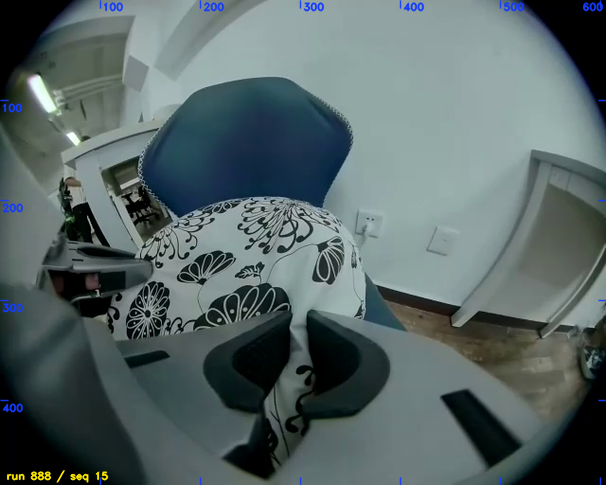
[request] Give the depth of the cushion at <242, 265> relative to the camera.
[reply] 14.2 centimeters.
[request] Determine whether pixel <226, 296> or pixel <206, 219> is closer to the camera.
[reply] Pixel <226, 296>.
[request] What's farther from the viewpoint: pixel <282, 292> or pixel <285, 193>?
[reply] Pixel <285, 193>.
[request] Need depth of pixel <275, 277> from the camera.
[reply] 12.2 centimeters.
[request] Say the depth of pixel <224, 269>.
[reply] 14.0 centimeters.
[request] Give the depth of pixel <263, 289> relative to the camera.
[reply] 12.1 centimeters.
